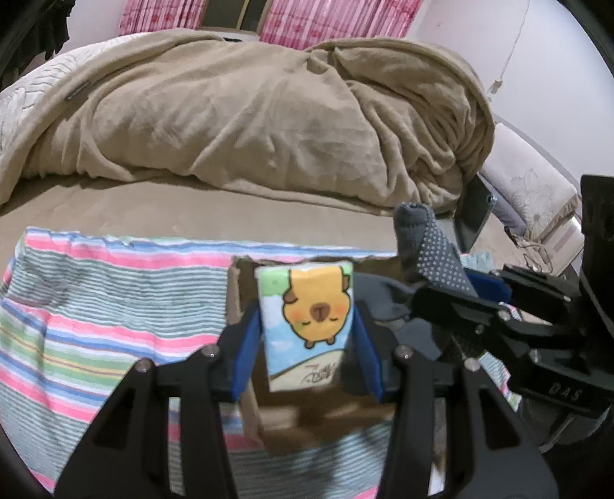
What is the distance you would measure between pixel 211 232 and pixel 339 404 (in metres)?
0.245

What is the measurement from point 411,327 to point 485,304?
0.040 meters

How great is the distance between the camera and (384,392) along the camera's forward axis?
0.206 feet

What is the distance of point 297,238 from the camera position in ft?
1.079

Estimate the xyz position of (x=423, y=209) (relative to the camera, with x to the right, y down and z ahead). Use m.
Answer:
(0.069, -0.023, 0.123)

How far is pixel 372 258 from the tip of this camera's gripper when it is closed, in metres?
0.099

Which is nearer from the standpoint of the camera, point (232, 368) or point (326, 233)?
point (232, 368)

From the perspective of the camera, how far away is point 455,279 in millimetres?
104

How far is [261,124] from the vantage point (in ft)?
0.978

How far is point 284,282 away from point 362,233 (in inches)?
12.18

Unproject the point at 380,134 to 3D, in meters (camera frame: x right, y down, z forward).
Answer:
(0.138, -0.210, 0.383)

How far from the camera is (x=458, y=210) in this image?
0.615m

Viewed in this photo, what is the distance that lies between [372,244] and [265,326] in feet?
1.012

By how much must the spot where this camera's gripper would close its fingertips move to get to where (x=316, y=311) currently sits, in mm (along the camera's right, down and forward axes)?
(5, -7, -27)

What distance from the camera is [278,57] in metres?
0.417

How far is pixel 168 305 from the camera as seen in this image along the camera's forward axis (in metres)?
0.189

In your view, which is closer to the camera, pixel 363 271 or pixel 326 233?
pixel 363 271

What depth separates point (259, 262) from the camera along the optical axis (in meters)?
0.167

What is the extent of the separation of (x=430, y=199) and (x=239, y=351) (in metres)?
0.512

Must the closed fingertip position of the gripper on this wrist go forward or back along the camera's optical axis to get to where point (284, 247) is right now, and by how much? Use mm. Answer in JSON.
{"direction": "forward", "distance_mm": 126}

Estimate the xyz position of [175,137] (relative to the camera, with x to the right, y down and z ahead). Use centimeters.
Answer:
(-18.0, -15.3, 26.5)

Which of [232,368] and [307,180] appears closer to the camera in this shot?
[232,368]

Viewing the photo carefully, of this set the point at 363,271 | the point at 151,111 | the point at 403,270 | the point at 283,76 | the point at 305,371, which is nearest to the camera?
the point at 305,371

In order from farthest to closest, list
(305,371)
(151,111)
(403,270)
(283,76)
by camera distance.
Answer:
(283,76), (151,111), (403,270), (305,371)

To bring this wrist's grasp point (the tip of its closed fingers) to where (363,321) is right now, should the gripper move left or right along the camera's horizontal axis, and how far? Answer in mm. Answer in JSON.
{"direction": "right", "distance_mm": 26}

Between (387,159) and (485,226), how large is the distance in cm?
63.5

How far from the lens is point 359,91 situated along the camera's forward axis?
0.383 metres
